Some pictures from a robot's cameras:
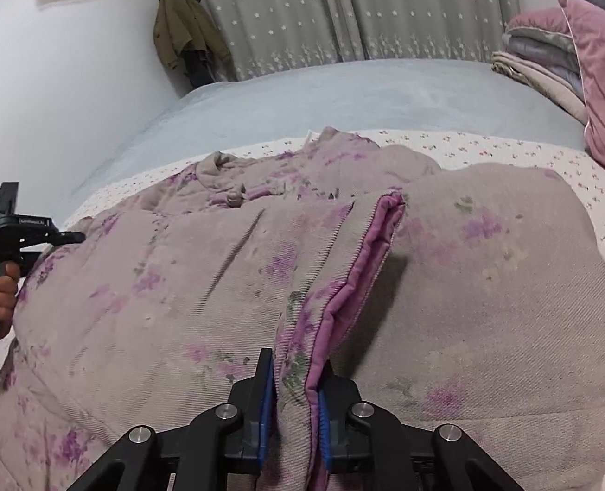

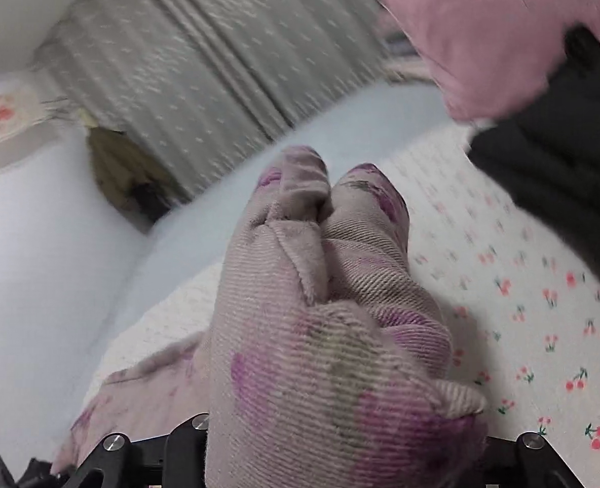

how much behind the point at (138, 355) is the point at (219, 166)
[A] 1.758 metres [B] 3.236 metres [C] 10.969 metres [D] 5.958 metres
A
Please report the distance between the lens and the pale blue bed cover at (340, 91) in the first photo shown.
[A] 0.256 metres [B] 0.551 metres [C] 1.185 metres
B
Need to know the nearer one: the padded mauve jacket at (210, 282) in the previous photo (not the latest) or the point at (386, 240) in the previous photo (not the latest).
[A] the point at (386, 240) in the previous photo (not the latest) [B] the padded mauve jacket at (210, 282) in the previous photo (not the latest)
A
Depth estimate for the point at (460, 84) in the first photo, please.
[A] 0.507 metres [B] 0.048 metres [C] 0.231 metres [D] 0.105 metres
A
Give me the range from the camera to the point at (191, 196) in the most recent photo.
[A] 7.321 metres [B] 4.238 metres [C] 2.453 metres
C
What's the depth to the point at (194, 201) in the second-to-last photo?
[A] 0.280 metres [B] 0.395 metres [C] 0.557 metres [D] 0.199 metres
A
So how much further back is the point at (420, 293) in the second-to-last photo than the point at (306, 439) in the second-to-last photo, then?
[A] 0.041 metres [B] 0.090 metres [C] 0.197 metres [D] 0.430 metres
A
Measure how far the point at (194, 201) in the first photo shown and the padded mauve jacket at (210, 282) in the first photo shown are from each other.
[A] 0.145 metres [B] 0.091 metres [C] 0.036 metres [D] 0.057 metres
A
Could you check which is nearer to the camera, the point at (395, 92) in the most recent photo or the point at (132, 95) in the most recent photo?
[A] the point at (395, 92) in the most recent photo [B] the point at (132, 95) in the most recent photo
A
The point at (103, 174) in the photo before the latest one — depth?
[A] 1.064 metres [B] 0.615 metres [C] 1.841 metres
B
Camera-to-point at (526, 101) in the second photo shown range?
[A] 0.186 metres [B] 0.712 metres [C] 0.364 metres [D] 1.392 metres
C
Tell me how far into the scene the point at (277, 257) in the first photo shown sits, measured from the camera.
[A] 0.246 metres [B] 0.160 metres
B
